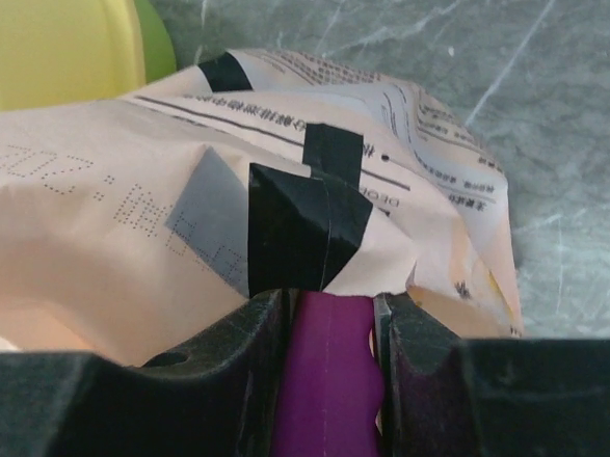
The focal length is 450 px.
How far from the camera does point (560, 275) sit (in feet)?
0.92

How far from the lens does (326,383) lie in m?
0.09

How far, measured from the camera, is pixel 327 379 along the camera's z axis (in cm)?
9.4

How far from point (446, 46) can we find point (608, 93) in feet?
0.33

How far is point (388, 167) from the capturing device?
0.520 feet

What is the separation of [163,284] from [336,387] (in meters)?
0.06

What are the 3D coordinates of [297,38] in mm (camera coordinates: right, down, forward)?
(-4, -121, 287)

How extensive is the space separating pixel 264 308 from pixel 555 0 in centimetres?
25.4

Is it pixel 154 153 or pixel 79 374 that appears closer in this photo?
pixel 79 374

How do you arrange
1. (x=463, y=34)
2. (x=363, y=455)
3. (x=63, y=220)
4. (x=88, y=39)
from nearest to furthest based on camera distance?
(x=363, y=455), (x=63, y=220), (x=88, y=39), (x=463, y=34)

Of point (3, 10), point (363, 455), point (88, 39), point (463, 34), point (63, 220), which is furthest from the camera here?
point (463, 34)

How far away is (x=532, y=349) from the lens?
0.108ft

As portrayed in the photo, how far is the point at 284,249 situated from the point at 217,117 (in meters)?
0.06

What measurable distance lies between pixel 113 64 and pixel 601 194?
0.28 m

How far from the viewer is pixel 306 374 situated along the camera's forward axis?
0.317 feet

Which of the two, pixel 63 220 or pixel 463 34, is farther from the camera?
pixel 463 34

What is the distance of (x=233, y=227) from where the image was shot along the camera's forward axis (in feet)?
0.47

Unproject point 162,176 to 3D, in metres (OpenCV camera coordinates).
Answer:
(-0.041, -0.015, 0.137)

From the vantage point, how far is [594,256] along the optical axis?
0.27m

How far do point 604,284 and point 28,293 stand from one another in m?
0.30

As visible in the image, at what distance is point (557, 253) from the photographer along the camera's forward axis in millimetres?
276

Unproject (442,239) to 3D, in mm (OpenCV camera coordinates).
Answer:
(49, 4, 156)

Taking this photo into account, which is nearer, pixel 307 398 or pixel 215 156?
pixel 307 398
